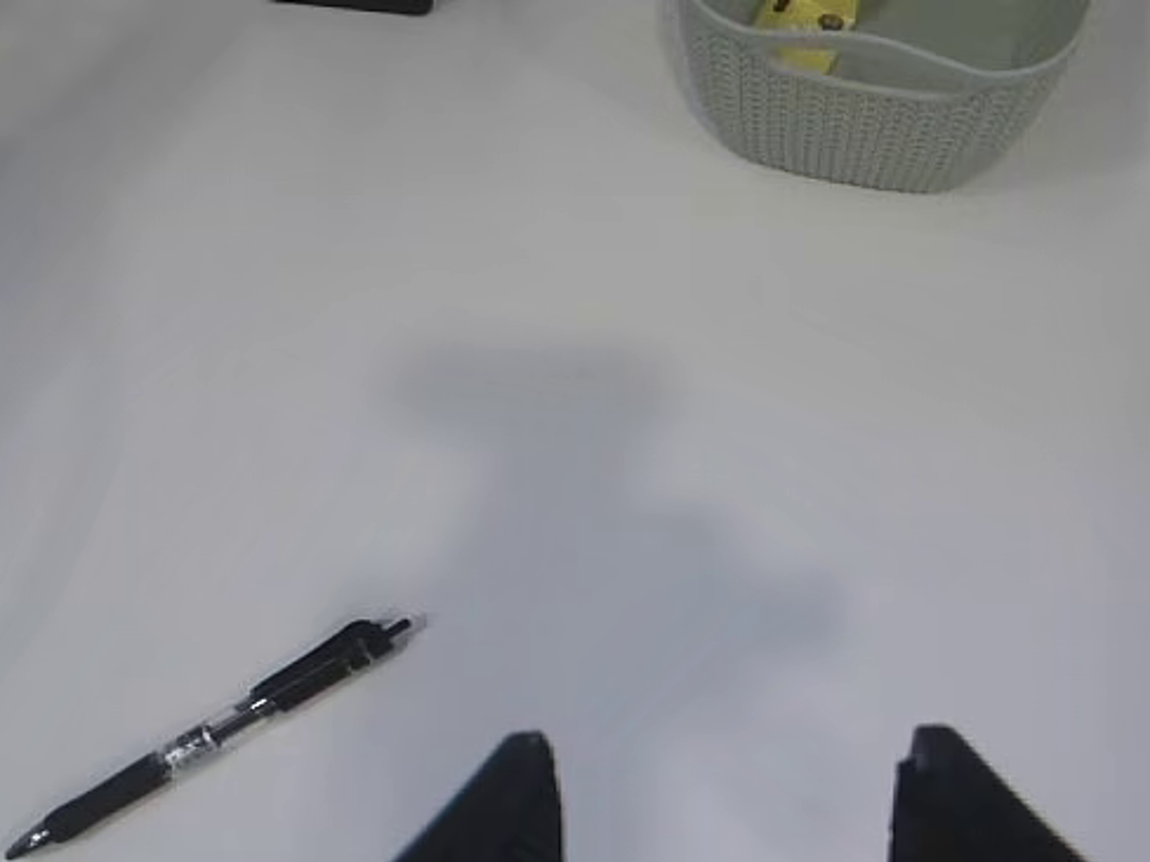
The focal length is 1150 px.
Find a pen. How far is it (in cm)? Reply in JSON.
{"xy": [364, 641], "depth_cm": 41.0}
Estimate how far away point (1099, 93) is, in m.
0.503
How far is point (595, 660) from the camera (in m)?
0.419
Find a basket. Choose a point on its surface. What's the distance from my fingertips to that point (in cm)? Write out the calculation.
Where the fingertips would meet: at (721, 764), depth ≈ 12.1 cm
Basket: at (934, 83), depth ≈ 40.4 cm
Forward = object depth - fingertip depth = 40.4 - 12.1 = 28.3 cm
Right of the fingertips ≈ 7.1 cm
Down from the fingertips ≈ -17.8 cm
Total distance = √(forward² + right² + down²) = √(28.3² + 7.1² + (-17.8)²) = 34.2 cm
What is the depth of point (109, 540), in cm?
43.0
